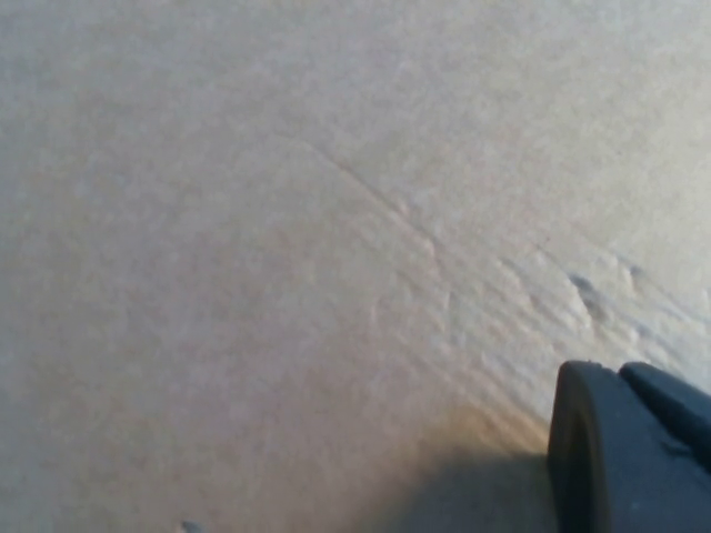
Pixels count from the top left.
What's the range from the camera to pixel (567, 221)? 151 millimeters.
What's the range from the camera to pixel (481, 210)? 147 millimeters.
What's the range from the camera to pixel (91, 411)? 109 millimeters.
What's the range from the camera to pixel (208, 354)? 117 millimeters.
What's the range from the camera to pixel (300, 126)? 148 millimeters.
